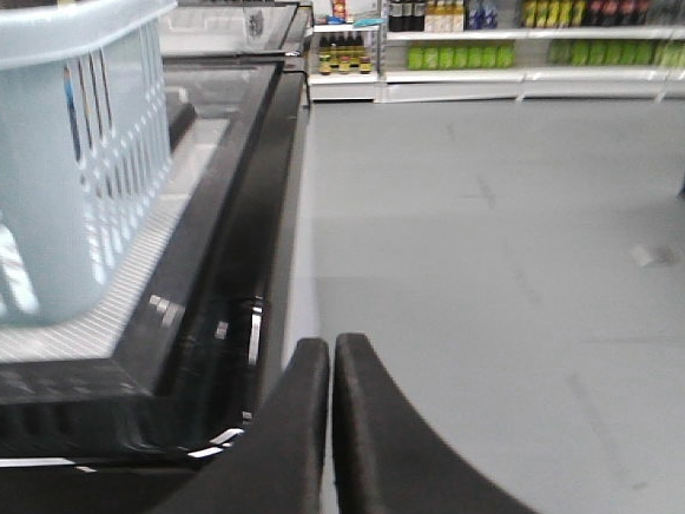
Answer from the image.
For my depth test, please say which of the spot at pixel column 505, row 459 and the spot at pixel column 400, row 347 is the farther object. Reply in plain English.
Of the spot at pixel column 505, row 459 and the spot at pixel column 400, row 347, the camera is farther from the spot at pixel column 400, row 347.
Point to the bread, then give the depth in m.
This photo doesn't show any bread.
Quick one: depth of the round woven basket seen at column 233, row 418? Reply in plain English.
I can't find the round woven basket in this picture.
How far off is the spot at pixel column 396, row 353 from whoever took this picture? Reply in plain English.
Looking through the camera, the spot at pixel column 396, row 353 is about 1.58 metres away.
Point to the light blue basket, then give the depth in m.
column 68, row 149, 0.27 metres
